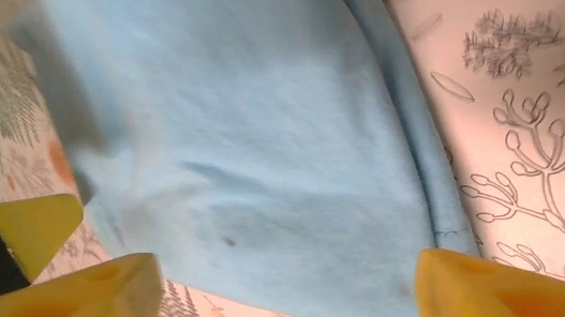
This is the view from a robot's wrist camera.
TCP move to the blue cloth located at [232, 90] (L/R, U/D, F/B) (inches; use signs: + is right and down and forward)	-0.7, -0.7, 2.6
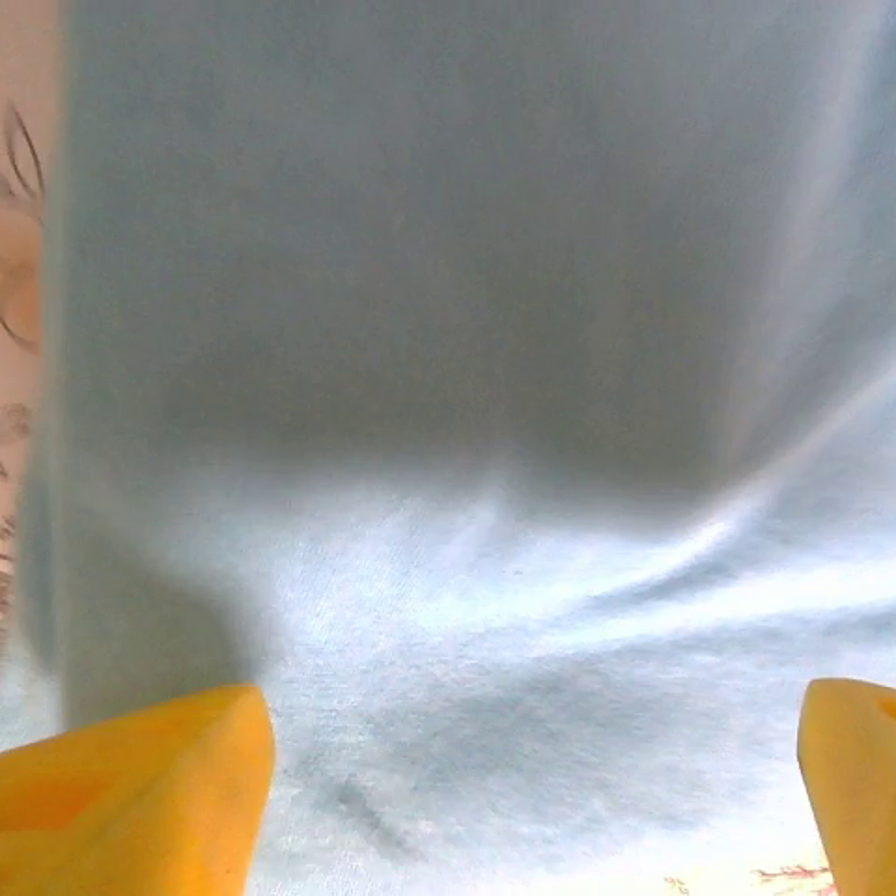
TCP move to the blue cloth located at [555, 381] (L/R, U/D, F/B) (inches; positive means right and down and forward)	0.1, -1.3, 1.4
